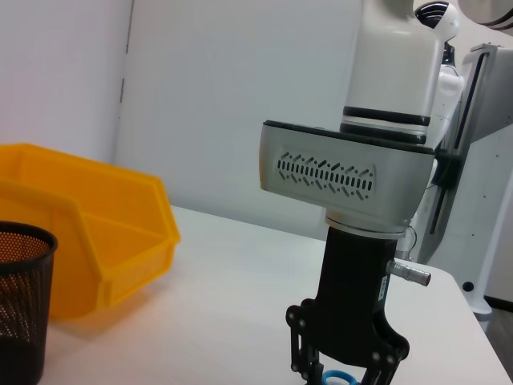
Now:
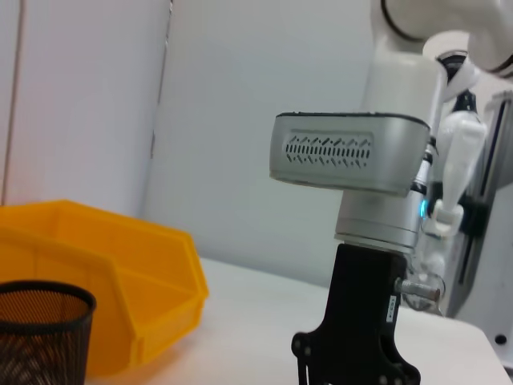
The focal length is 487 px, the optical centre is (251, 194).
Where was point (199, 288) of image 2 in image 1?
[170, 233]
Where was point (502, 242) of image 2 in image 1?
[473, 194]
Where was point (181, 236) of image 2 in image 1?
[150, 180]
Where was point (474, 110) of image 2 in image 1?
[452, 63]
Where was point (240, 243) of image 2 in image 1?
[214, 192]
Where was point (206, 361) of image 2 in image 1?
[176, 304]
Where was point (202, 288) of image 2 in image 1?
[172, 233]
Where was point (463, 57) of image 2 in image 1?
[444, 8]
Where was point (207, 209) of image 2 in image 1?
[180, 157]
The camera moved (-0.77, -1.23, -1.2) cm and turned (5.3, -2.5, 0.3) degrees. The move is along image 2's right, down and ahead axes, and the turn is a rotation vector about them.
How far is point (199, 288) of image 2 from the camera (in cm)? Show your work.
Same point in image 1: (170, 233)
Lens distortion: small
Corrected for the turn = (170, 233) rotated by (-5.3, 2.5, -0.3) degrees = (191, 279)
Shift in y = 279 - 288 = -9 px, too small to triangulate
Estimated depth ≈ 54.4 cm
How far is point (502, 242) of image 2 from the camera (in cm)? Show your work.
Same point in image 1: (473, 194)
Lens distortion: small
Corrected for the turn = (473, 194) rotated by (-5.3, 2.5, -0.3) degrees = (500, 238)
Shift in y = 238 - 242 = -4 px, too small to triangulate
Estimated depth ≈ 197.2 cm
